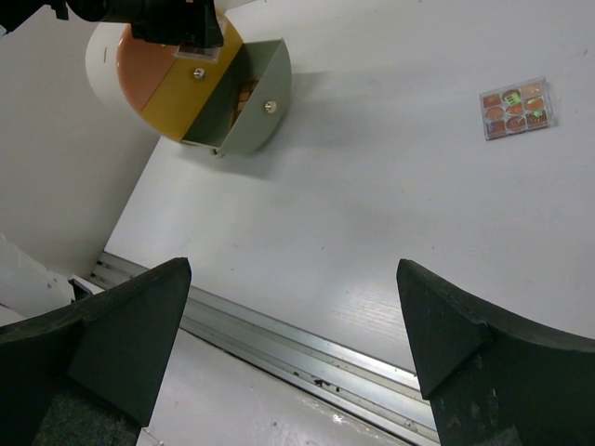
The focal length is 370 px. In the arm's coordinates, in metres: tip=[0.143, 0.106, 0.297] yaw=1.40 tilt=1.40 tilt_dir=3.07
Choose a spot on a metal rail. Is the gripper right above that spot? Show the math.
Metal rail: at (307, 358)
Spot straight below the gripper: (454, 356)
Gap right in the image ≈ -0.176 m
Gap up in the image ≈ 0.013 m
Image right, in the arm's axes = (cos(yaw), sin(yaw)) = (cos(1.40), sin(1.40)) = (0.170, 0.985)
Image up, in the arm's axes = (-sin(yaw), cos(yaw)) = (-0.985, 0.170)
Move = gap right × image right + gap up × image up = -0.176 × (0.170, 0.985) + 0.013 × (-0.985, 0.170) = (-0.043, -0.171) m
Target = tip + move = (0.143, 0.106) + (-0.043, -0.171) = (0.100, -0.065) m
Distance to move = √((-0.043)² + (-0.171)²) = 0.176 m
Lined up (within 0.02 m)? 0.176 ≥ 0.02, so no
